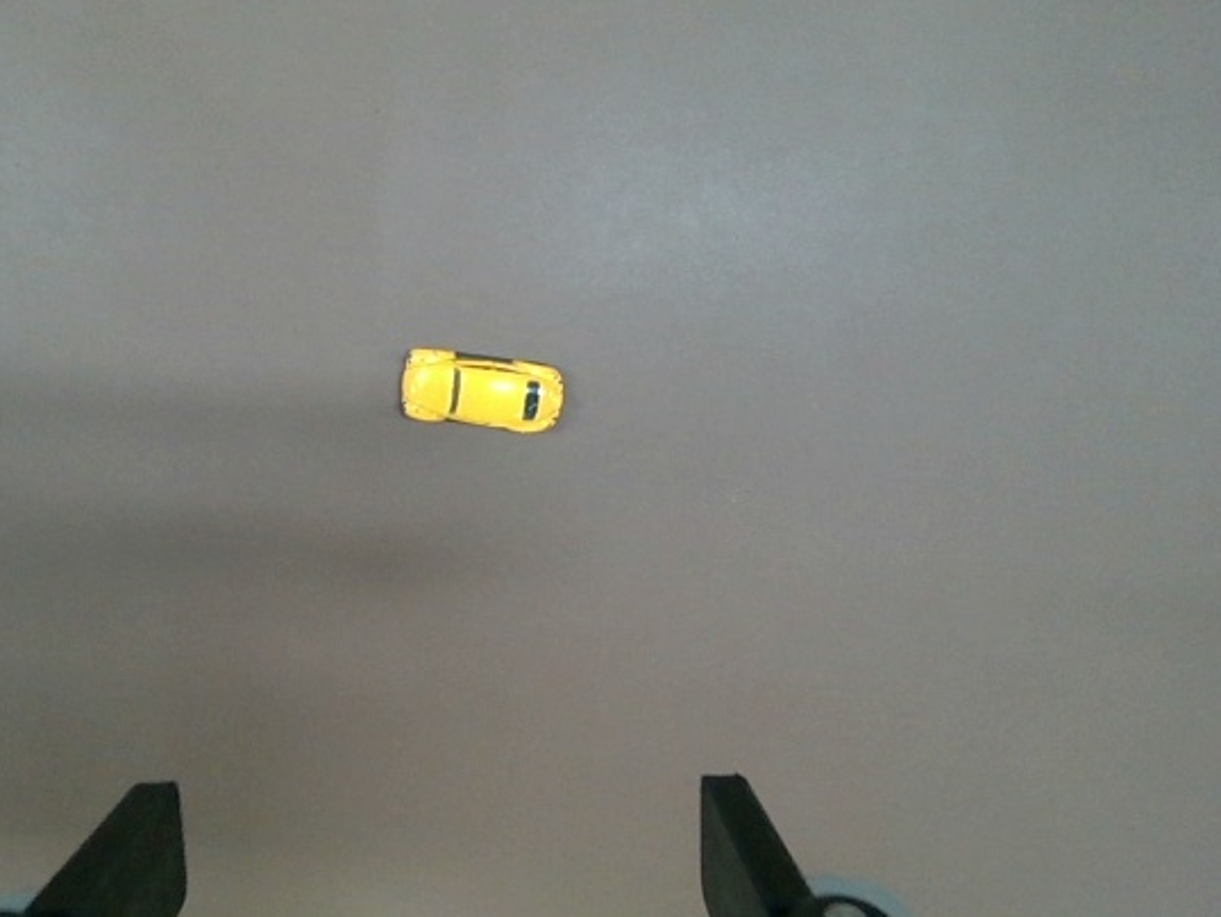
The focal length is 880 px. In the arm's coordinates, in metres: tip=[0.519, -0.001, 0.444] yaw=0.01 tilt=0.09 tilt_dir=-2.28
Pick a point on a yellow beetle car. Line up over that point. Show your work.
Yellow beetle car: at (448, 387)
Going straight down, the gripper lands at: (519, 438)
Gap right in the picture ≈ -0.043 m
Gap up in the picture ≈ 0.039 m
Picture right, in the arm's axes = (cos(yaw), sin(yaw)) = (cos(0.01), sin(0.01)) = (1.000, 0.010)
Picture up, in the arm's axes = (-sin(yaw), cos(yaw)) = (-0.010, 1.000)
Move = gap right × picture right + gap up × picture up = -0.043 × (1.000, 0.010) + 0.039 × (-0.010, 1.000) = (-0.043, 0.039) m
New position = tip + move = (0.519, -0.001) + (-0.043, 0.039) = (0.476, 0.038) m
Length of the move = √((-0.043)² + 0.039²) = 0.058 m
Lined up before the move (within 0.02 m)? 0.058 ≥ 0.02, so no
